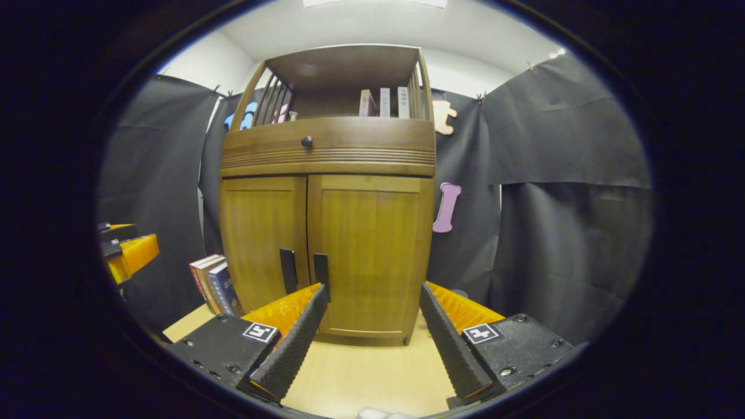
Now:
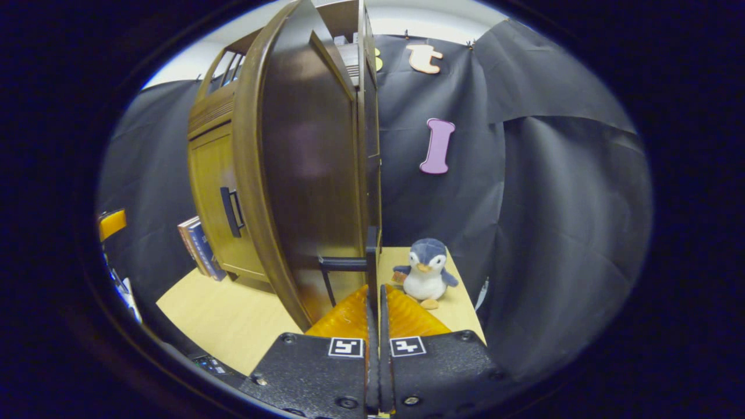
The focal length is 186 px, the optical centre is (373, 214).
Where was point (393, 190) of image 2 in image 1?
hidden
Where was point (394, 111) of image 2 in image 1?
hidden
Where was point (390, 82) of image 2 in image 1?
hidden
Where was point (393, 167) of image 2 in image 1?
hidden
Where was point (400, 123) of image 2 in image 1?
hidden
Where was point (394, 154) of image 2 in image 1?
hidden
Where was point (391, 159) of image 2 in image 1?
hidden
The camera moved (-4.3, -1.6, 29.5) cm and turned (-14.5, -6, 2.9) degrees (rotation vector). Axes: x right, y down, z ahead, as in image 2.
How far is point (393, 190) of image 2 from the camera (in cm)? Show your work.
Same point in image 1: hidden, so can't triangulate
Depth by eye ≈ 21.8 cm
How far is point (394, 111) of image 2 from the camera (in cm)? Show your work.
Same point in image 1: hidden, so can't triangulate
Depth by eye ≈ 18.2 cm
